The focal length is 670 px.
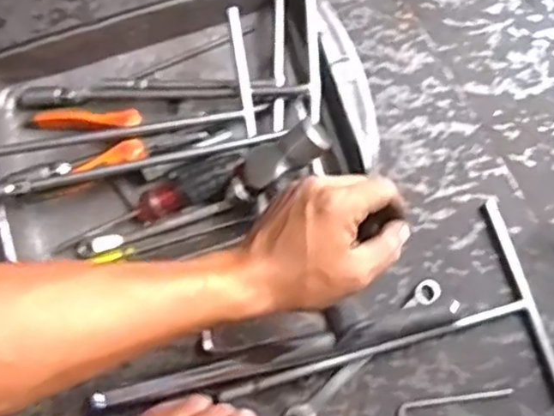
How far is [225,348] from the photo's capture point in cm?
60.8

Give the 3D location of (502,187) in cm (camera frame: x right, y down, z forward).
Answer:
(21.9, -2.0, 64.2)

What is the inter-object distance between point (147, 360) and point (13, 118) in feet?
0.898

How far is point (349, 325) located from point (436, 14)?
1.136ft

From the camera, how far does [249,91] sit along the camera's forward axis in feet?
2.055

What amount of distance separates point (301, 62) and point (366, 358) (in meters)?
0.283

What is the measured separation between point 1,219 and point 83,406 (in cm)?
18.4

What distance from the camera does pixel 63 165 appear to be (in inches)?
24.70

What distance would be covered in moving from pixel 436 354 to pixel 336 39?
308mm

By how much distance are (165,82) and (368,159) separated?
0.710 feet

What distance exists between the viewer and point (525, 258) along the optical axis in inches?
24.93

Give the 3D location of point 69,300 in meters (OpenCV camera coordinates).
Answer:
(-0.117, 0.052, 0.382)

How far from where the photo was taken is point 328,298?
446 mm

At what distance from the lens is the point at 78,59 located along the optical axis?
66.8cm

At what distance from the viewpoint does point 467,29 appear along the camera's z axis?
672mm

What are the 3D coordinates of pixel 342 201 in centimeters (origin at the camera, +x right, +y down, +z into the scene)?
(4.3, -0.4, 43.5)

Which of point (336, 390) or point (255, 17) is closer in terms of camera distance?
point (336, 390)

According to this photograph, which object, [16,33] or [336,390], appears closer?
[336,390]

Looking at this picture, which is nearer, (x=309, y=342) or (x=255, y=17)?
(x=309, y=342)

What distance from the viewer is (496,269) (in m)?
0.629

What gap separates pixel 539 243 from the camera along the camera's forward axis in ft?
2.080
